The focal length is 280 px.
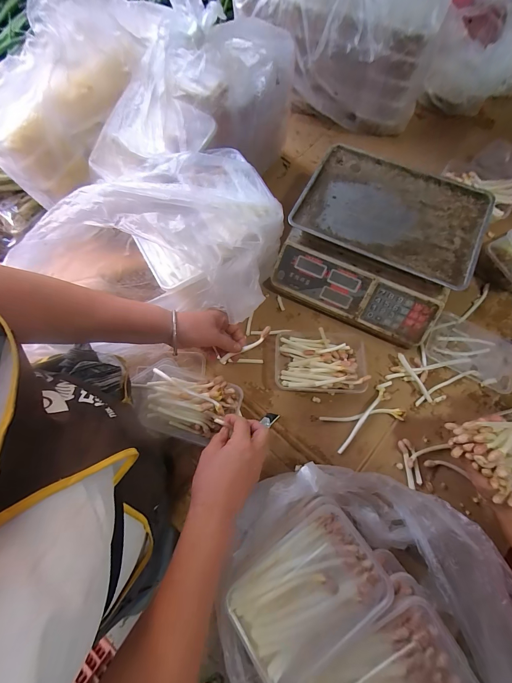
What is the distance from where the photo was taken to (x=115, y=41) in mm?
431

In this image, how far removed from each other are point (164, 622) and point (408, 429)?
0.44 meters

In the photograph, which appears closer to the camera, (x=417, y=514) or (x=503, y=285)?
(x=417, y=514)

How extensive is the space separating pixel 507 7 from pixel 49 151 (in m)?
0.88

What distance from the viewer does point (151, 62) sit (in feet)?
1.40

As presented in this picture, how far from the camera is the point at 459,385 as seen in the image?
1.680 feet

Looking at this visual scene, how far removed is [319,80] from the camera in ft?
1.98

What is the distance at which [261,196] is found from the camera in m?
0.44

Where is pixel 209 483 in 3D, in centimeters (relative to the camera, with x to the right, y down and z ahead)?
(-5.4, 16.4, 32.4)

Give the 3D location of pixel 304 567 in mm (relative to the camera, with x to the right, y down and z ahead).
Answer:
(56, 263, 326)

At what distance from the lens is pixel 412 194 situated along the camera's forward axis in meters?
0.52

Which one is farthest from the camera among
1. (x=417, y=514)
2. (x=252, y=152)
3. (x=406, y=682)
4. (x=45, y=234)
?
(x=252, y=152)

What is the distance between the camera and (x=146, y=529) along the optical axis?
339 mm

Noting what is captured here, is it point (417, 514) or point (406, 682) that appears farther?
point (417, 514)

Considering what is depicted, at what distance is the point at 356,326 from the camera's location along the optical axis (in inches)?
21.97

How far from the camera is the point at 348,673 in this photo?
29.6 centimetres

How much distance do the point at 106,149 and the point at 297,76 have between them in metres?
0.44

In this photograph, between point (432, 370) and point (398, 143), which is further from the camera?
point (398, 143)

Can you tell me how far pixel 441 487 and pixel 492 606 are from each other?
0.513 ft

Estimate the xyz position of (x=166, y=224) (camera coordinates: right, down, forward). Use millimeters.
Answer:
(-110, -143, 344)

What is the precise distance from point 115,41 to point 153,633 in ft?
2.50

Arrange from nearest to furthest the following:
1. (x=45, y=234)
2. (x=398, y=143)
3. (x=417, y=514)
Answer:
(x=417, y=514) < (x=45, y=234) < (x=398, y=143)

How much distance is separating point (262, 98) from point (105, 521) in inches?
23.71
